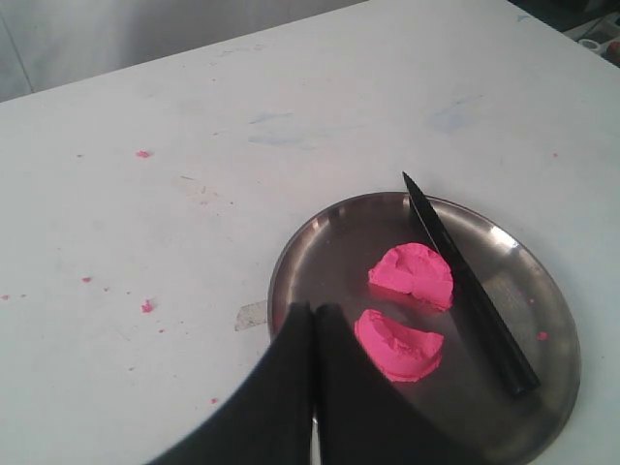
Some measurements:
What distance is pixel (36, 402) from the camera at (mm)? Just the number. 354
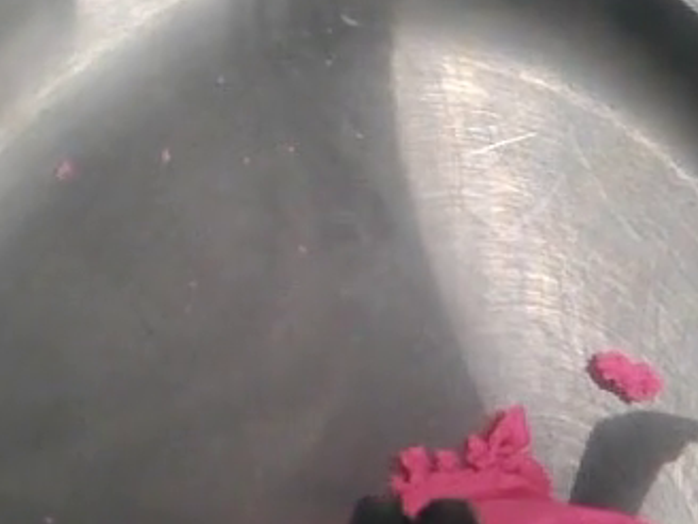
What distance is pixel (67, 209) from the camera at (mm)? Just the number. 150
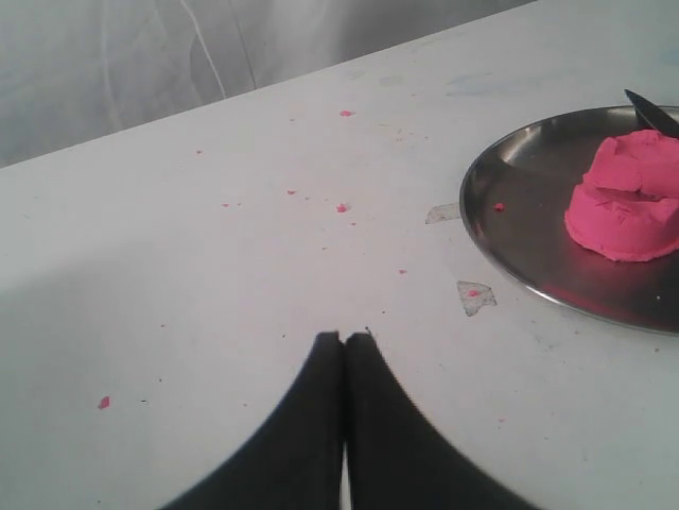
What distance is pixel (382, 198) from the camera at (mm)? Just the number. 448
